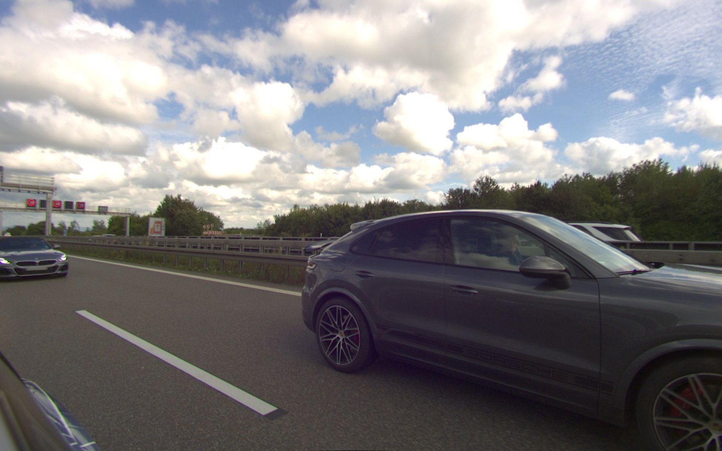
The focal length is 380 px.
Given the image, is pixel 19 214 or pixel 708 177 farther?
pixel 19 214

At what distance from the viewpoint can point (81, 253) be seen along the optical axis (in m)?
27.4

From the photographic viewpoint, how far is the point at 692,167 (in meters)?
61.5

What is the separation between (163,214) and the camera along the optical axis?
257 ft

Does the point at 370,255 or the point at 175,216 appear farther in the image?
the point at 175,216

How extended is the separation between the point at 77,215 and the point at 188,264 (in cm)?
7603

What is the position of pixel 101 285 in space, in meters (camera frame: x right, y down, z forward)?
(-7.27, 1.70, 10.74)

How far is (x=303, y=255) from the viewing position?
4.15m

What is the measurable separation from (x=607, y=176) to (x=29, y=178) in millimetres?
87323

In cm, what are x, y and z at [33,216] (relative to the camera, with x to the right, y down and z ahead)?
(-6027, -136, 7029)

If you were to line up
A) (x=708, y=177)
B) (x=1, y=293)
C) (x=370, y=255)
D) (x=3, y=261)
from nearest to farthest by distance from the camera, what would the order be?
1. (x=370, y=255)
2. (x=1, y=293)
3. (x=3, y=261)
4. (x=708, y=177)

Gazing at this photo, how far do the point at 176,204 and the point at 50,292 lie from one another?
70994 mm

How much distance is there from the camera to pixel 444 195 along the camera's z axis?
5653 cm

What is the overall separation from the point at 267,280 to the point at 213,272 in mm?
3503

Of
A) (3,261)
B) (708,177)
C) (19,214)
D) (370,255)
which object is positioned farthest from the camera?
(19,214)

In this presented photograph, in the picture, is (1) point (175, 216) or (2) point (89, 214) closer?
(1) point (175, 216)

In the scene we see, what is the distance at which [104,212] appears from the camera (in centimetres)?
7901

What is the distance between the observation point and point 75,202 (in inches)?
2956

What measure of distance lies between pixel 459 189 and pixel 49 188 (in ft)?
166

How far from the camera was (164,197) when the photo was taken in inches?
3134

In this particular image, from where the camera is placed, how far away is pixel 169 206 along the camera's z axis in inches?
2950

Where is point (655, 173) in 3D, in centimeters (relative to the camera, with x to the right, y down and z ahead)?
(4836, -803, 6048)

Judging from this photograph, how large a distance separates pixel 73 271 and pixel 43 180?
110ft
